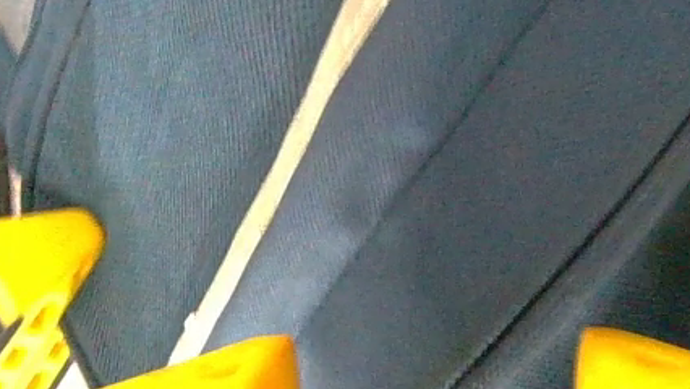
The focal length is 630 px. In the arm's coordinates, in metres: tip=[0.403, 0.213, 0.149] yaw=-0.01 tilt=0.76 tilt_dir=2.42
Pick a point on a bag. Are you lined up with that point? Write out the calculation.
Bag: pixel (559, 59)
Going straight down, the gripper lands at: (492, 335)
Offset right in the image: about 0.014 m
Offset up in the image: about 0.045 m
Image right, in the arm's axes = (cos(yaw), sin(yaw)) = (cos(-0.01), sin(-0.01)) = (1.000, -0.010)
Image up, in the arm's axes = (-sin(yaw), cos(yaw)) = (0.010, 1.000)
Move = offset right * image right + offset up * image up = 0.014 * (1.000, -0.010) + 0.045 * (0.010, 1.000) = (0.014, 0.045) m
Goal = tip + move = (0.403, 0.213) + (0.014, 0.045) = (0.417, 0.258) m
Length of the move = sqrt(0.014^2 + 0.045^2) = 0.047 m
Lined up (within 0.02 m)? 0.047 >= 0.02, so no
